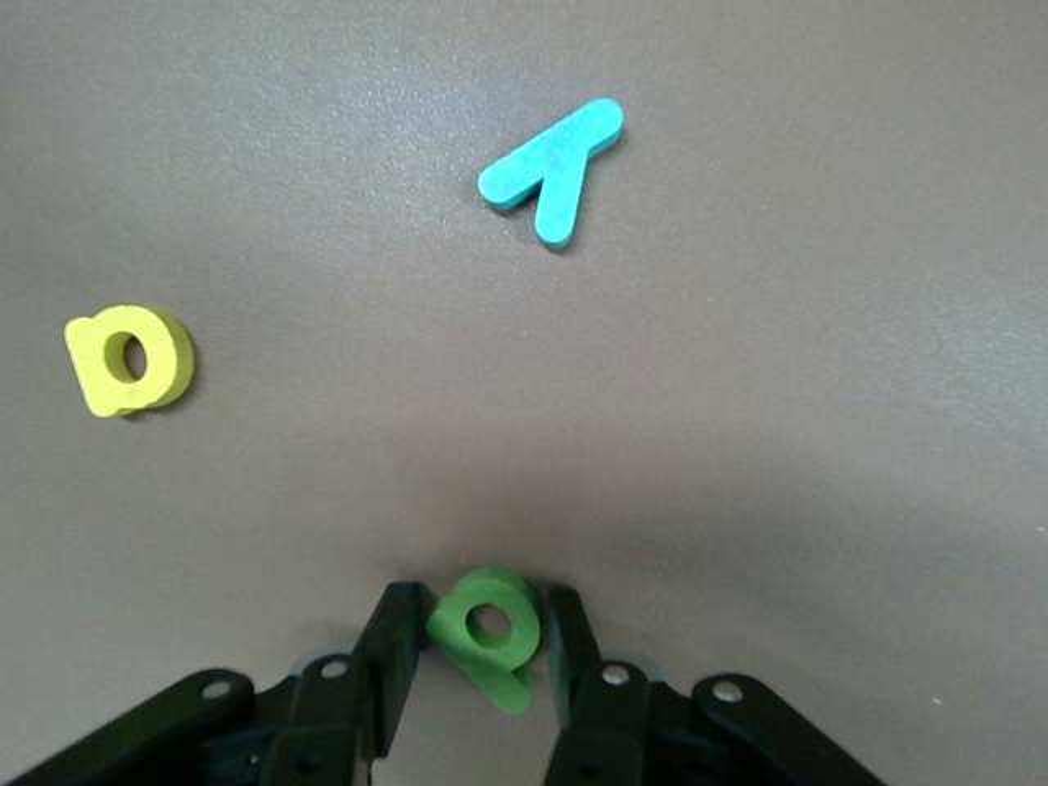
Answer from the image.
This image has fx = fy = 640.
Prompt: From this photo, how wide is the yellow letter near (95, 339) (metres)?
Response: Roughly 0.03 metres

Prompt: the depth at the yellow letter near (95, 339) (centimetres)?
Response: Roughly 15 centimetres

